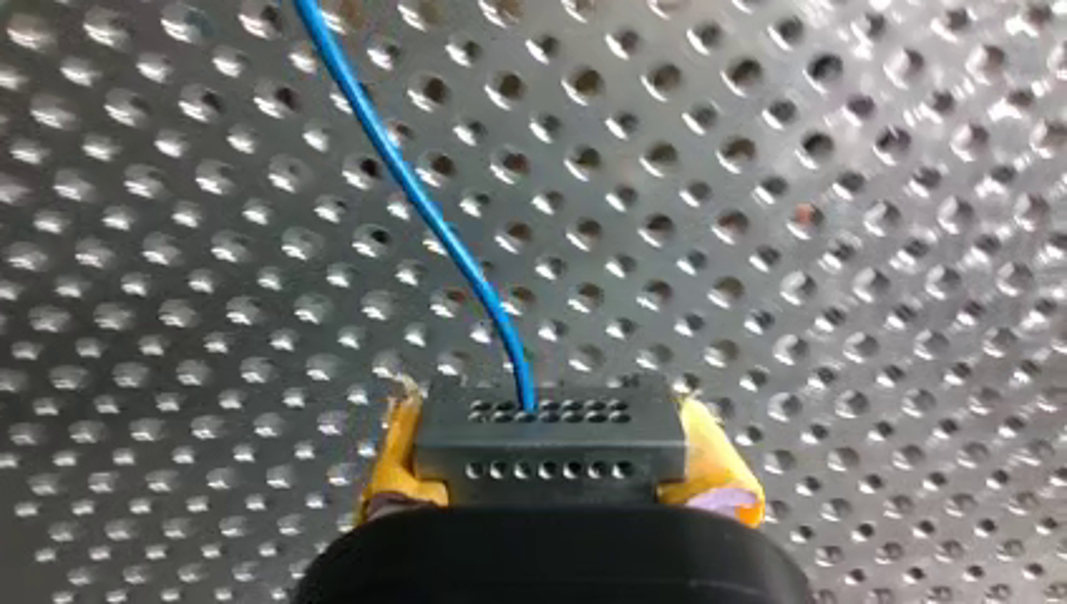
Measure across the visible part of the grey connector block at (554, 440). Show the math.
Actual size: about 4.3 cm
Opposite edges: (416, 442), (682, 439)
Apparent size = sqrt((682 - 416)^2 + (442 - 439)^2) = 266 px
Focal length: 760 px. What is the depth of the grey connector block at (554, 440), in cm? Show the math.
Distance from the camera = focal length * actual size / apparent size = 760 * 4.3 / 266 = 12.3 cm
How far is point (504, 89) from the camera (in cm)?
19.9
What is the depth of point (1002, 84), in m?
0.193
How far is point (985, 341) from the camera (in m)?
0.223
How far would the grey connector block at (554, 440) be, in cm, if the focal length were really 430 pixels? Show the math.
Distance from the camera = focal length * actual size / apparent size = 430 * 4.3 / 266 = 7.0 cm
